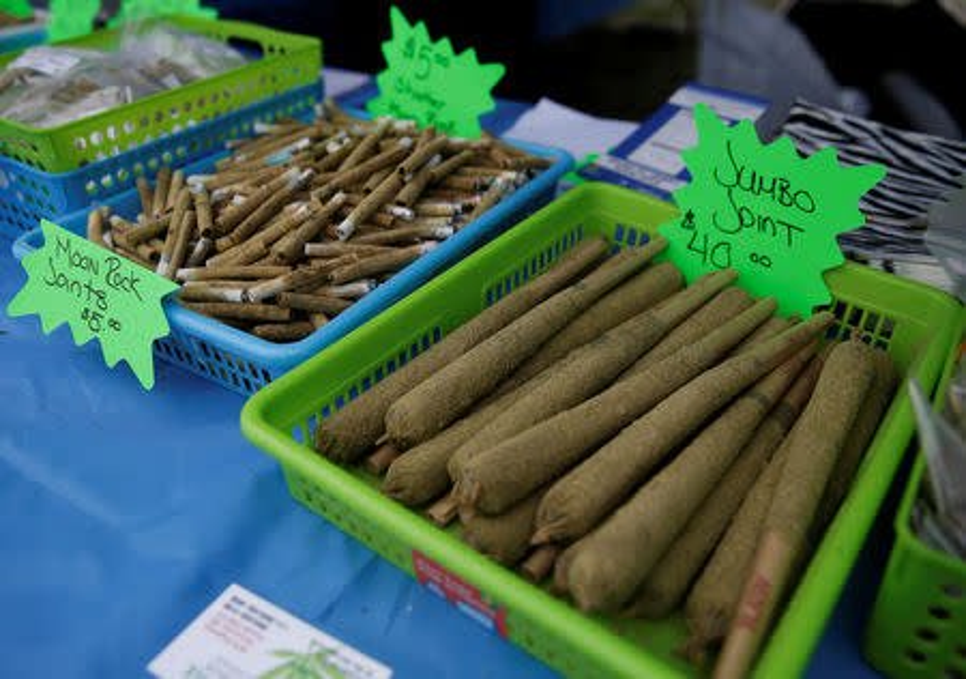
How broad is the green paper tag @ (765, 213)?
4.2 inches.
